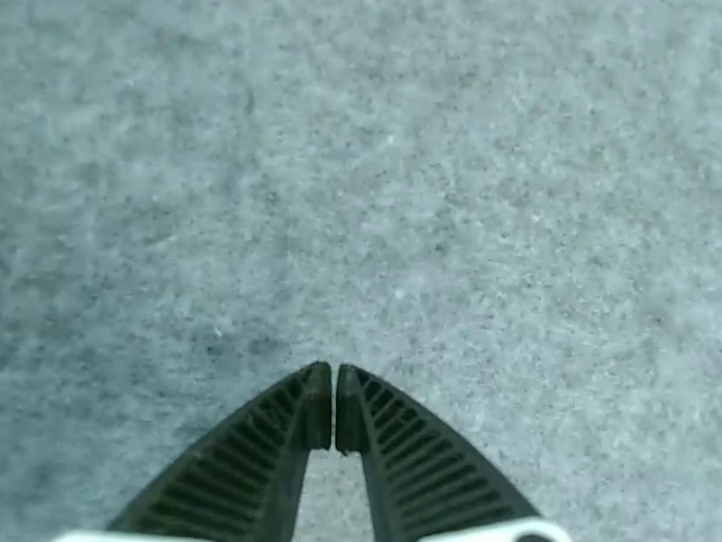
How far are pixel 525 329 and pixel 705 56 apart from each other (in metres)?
0.136

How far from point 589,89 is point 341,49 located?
90 mm

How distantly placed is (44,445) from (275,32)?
0.134m

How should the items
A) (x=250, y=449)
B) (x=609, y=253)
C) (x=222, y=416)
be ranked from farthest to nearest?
(x=609, y=253)
(x=222, y=416)
(x=250, y=449)

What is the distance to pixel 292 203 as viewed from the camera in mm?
161

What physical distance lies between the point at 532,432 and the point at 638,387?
0.041 m

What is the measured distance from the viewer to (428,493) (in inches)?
3.53

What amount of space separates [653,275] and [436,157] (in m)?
0.085

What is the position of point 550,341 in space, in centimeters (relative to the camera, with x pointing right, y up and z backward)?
(6.0, -2.2, -17.0)

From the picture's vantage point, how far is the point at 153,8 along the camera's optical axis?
0.541 feet

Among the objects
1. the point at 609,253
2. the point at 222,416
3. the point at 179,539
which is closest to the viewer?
the point at 179,539

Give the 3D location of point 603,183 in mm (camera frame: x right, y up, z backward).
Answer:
(84, 30, -185)

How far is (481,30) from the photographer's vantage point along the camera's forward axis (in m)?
0.187

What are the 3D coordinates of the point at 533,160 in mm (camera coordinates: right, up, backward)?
(58, 37, -181)

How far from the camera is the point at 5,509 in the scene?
5.19 inches

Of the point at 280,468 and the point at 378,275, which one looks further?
the point at 378,275

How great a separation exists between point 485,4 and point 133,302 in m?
0.153

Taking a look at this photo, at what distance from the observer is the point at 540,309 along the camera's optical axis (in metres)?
0.171

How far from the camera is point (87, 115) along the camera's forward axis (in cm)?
15.5

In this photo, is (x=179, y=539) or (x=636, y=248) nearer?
(x=179, y=539)

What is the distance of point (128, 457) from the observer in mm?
140

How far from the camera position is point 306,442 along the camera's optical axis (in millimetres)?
113

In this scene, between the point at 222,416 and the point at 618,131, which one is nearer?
the point at 222,416
